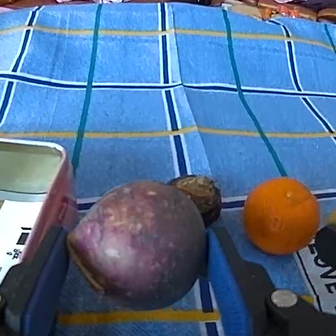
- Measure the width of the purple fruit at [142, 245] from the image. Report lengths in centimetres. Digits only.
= 4
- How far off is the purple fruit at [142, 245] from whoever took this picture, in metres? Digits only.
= 0.10
